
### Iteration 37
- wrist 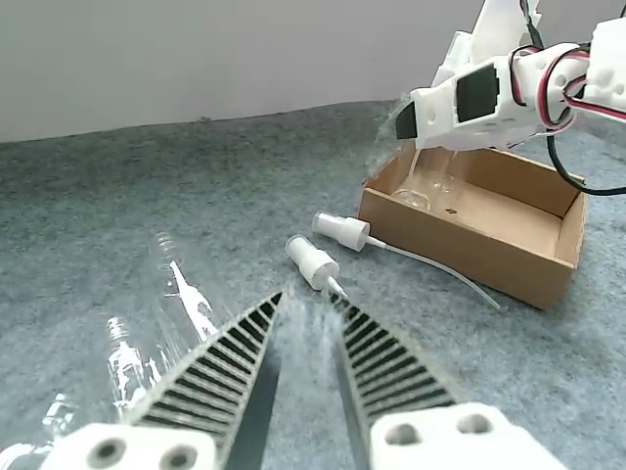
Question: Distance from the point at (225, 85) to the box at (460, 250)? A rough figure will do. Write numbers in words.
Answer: Three hundred four millimetres.

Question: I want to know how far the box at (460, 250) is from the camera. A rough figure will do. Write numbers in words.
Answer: Three hundred sixteen millimetres.

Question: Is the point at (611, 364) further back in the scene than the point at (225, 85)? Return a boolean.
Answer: False


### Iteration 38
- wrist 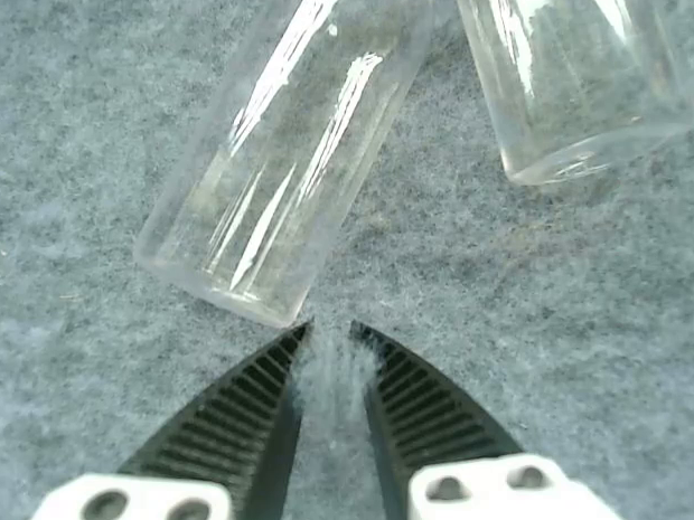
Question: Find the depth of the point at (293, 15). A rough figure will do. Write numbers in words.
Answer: One hundred fifty-five millimetres.


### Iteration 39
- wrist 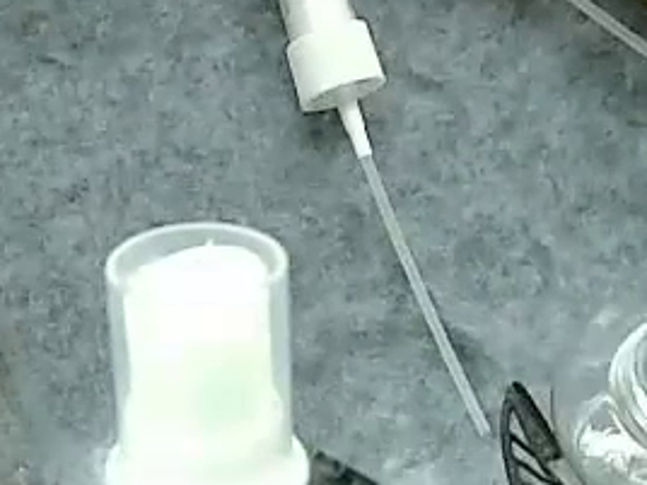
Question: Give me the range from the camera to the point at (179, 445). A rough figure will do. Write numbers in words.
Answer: One hundred seven millimetres.

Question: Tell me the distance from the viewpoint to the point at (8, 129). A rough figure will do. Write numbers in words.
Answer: Two hundred eighty-eight millimetres.

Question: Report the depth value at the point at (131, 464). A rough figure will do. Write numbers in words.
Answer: One hundred ten millimetres.


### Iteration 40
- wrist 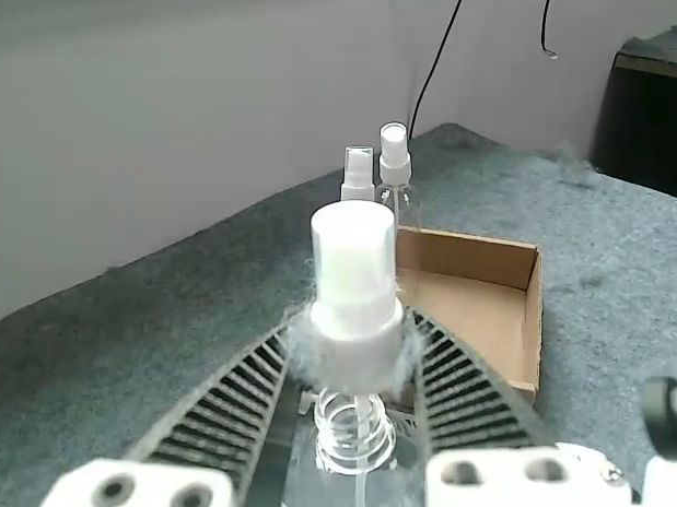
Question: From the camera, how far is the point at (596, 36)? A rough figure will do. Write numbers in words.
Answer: One thousand nine millimetres.

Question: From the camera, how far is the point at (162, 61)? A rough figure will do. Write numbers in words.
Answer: Four hundred eighty-five millimetres.

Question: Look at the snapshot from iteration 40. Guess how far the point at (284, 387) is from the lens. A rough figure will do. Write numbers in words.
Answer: One hundred seven millimetres.


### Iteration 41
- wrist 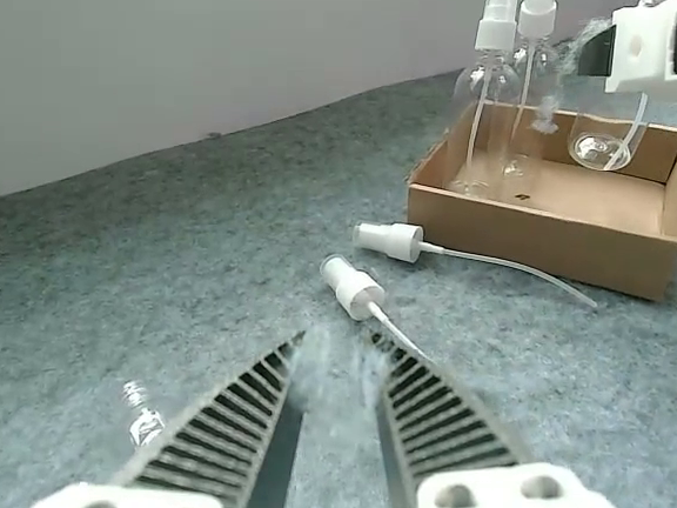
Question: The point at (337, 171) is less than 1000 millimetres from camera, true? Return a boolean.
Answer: True


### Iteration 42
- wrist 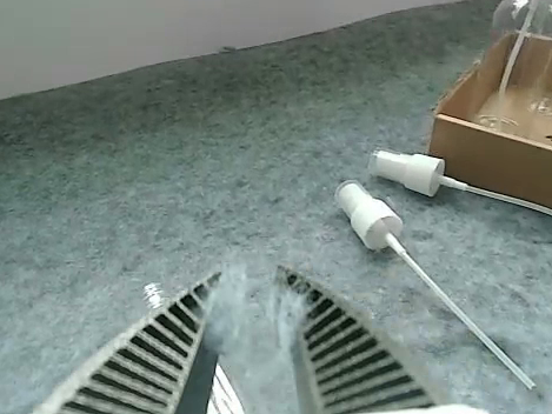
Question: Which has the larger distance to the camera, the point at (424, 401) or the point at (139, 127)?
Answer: The point at (139, 127).

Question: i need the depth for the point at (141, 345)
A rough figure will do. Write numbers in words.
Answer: One hundred five millimetres.

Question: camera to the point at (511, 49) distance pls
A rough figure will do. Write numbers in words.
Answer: Three hundred twenty-four millimetres.

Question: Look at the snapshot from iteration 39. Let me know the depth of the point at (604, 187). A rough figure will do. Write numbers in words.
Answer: Three hundred sixteen millimetres.

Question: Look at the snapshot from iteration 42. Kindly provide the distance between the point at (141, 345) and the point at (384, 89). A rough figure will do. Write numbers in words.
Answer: Three hundred sixty-one millimetres.

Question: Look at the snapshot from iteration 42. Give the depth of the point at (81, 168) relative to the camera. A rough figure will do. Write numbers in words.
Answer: Three hundred forty-nine millimetres.

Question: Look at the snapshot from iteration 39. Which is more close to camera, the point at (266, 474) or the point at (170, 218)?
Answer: The point at (266, 474).

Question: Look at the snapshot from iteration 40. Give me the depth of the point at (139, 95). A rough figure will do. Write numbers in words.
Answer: Four hundred eighty-three millimetres.

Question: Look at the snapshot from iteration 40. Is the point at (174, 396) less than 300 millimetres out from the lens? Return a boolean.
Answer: False

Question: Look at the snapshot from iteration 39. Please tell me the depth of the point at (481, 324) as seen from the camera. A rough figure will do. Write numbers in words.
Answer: Three hundred five millimetres.

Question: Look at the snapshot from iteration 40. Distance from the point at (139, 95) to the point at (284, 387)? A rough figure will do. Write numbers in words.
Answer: Four hundred fifty-seven millimetres.

